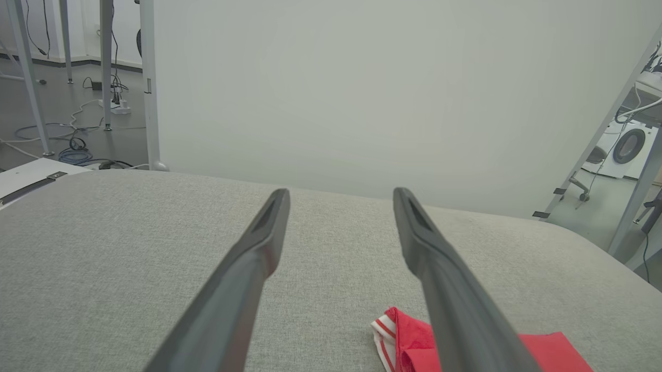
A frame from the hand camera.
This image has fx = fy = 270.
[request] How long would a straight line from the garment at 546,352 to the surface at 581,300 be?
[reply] 16.3 centimetres
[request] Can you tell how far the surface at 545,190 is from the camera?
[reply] 79.9 centimetres
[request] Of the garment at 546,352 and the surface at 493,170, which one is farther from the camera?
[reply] the surface at 493,170
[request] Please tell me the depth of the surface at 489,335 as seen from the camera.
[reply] 5.5 centimetres
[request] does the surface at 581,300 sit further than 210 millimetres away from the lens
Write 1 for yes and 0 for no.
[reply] 1
